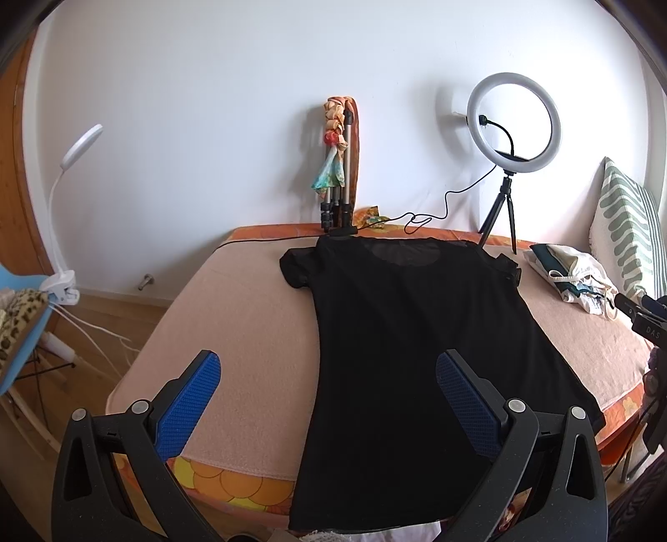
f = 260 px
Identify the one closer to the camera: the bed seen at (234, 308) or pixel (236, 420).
pixel (236, 420)
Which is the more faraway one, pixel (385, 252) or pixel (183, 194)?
pixel (183, 194)
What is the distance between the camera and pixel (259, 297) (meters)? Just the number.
0.422
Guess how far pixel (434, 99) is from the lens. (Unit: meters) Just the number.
0.486
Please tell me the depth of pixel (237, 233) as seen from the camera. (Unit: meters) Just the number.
0.675
